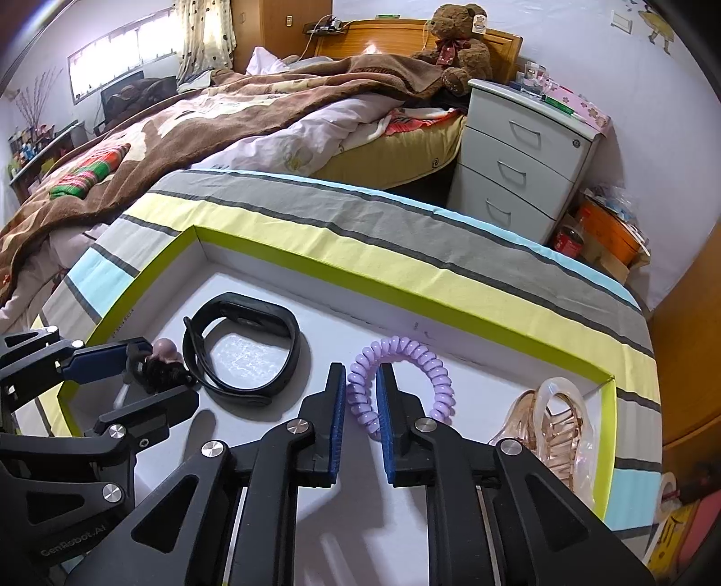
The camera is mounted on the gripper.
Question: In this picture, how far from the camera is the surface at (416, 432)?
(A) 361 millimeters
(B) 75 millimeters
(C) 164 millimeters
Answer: B

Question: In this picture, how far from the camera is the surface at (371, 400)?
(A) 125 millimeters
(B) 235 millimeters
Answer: A

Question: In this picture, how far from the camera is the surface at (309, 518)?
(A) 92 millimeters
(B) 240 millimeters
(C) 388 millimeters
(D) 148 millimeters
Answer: A

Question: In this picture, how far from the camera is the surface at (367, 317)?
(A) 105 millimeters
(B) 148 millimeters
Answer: B

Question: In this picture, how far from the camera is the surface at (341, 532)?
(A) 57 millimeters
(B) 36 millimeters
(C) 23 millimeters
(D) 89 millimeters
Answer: D

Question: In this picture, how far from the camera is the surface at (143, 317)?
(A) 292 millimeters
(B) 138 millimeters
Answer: B

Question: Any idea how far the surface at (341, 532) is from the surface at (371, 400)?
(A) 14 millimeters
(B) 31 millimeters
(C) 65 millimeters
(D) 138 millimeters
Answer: C

